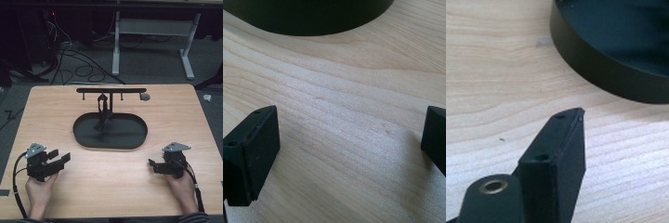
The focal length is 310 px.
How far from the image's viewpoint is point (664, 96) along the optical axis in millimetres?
208

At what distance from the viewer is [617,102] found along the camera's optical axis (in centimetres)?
21.3

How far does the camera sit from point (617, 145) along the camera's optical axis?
192mm

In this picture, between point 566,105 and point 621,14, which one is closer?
point 566,105

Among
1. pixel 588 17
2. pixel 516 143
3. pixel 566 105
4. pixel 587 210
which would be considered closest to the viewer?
pixel 587 210

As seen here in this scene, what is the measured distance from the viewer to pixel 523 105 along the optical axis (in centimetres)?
20.3

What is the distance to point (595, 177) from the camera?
177 mm

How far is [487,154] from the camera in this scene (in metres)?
0.180

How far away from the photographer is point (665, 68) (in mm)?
239

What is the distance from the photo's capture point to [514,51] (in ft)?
0.760

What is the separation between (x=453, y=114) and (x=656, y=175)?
0.413 ft

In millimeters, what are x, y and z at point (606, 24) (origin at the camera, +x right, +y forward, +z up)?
(43, 263, 76)

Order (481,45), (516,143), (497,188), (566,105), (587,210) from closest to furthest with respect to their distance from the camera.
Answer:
(497,188) → (587,210) → (516,143) → (566,105) → (481,45)

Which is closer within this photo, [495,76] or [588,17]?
[495,76]

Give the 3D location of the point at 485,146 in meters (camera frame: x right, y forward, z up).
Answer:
(-0.038, 0.183, -0.020)

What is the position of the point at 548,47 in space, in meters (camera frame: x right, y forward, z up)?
(-0.005, 0.240, 0.049)

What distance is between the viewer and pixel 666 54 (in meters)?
0.250

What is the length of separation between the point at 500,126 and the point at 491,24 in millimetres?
93

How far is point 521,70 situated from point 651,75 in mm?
89

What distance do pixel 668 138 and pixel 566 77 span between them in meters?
0.084

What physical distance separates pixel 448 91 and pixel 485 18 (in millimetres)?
75

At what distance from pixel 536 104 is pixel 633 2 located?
160 mm

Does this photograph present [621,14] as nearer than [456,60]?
No
